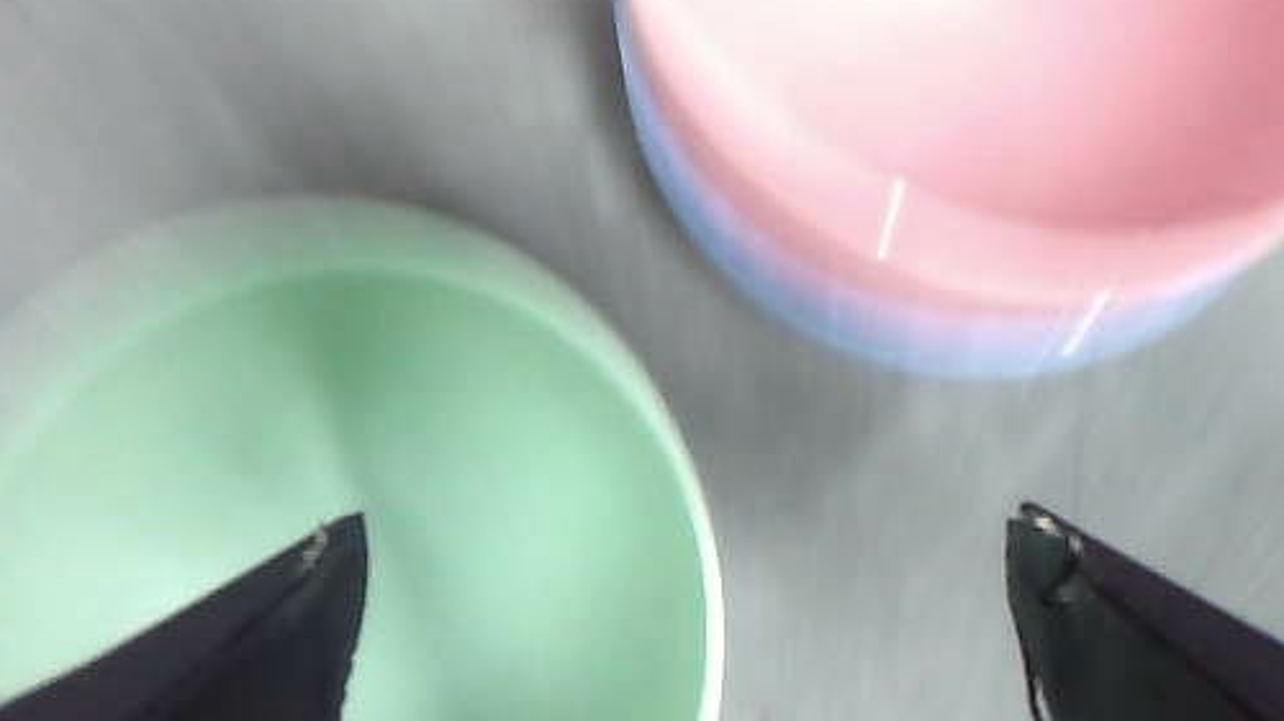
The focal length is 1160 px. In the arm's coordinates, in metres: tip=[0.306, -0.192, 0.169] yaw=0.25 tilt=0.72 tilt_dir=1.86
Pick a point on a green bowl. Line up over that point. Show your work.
Green bowl: pixel (258, 373)
Going straight down, the gripper lands at: (713, 619)
Offset right in the image ≈ -0.094 m
Offset up in the image ≈ 0.053 m
Image right, in the arm's axes = (cos(yaw), sin(yaw)) = (cos(0.25), sin(0.25)) = (0.969, 0.247)
Image up, in the arm's axes = (-sin(yaw), cos(yaw)) = (-0.247, 0.969)
Move = offset right · image right + offset up · image up = -0.094 · (0.969, 0.247) + 0.053 · (-0.247, 0.969) = (-0.104, 0.028) m
Target = tip + move = (0.306, -0.192) + (-0.104, 0.028) = (0.202, -0.164) m
Length of the move = √((-0.104)² + 0.028²) = 0.108 m
Lined up to begin with (within 0.02 m)? 0.108 ≥ 0.02, so no
